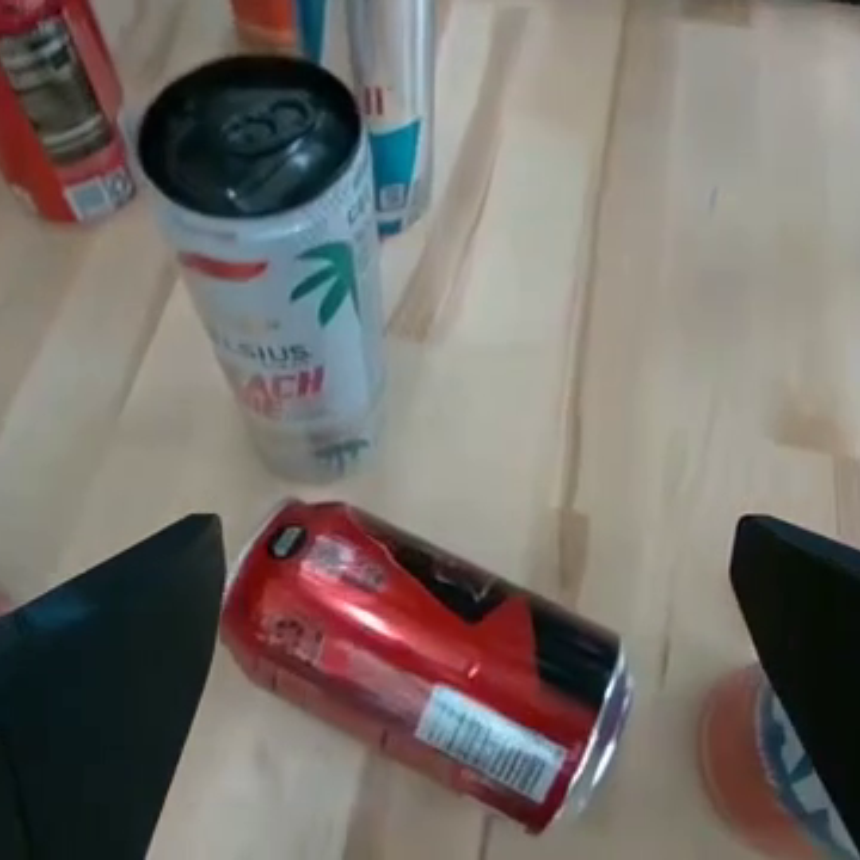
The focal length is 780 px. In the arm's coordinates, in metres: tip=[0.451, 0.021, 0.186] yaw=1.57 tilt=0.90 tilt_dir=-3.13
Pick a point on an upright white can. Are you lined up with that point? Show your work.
Upright white can: pixel (266, 259)
Spot straight below the gripper: (472, 704)
Error right in the image ≈ -0.051 m
Error up in the image ≈ 0.090 m
Image right, in the arm's axes = (cos(yaw), sin(yaw)) = (cos(1.57), sin(1.57)) = (0.001, 1.000)
Image up, in the arm's axes = (-sin(yaw), cos(yaw)) = (-1.000, 0.001)
Move = error right × image right + error up × image up = -0.051 × (0.001, 1.000) + 0.090 × (-1.000, 0.001) = (-0.090, -0.051) m
New position = tip + move = (0.451, 0.021) + (-0.090, -0.051) = (0.361, -0.030) m
Distance to move = √((-0.090)² + (-0.051)²) = 0.103 m
Lined up (within 0.02 m)? 0.103 ≥ 0.02, so no
